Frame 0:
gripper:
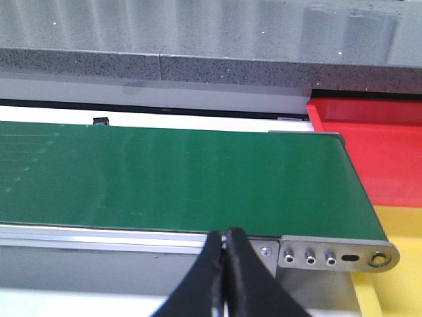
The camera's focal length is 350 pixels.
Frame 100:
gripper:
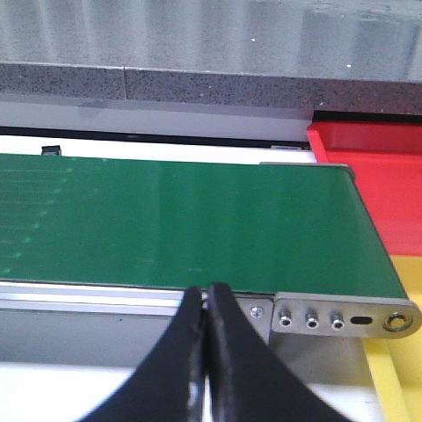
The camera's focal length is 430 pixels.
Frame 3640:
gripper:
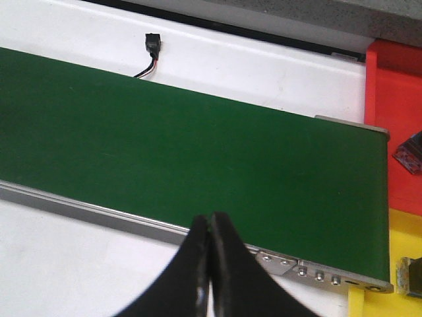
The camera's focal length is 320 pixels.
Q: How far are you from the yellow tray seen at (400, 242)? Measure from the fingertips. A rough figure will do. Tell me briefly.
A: Approximately 319 mm.
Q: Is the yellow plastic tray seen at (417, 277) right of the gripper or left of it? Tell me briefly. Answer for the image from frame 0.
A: The answer is right.
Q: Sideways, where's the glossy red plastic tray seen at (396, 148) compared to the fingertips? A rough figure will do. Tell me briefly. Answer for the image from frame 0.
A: Close to 227 mm to the right.
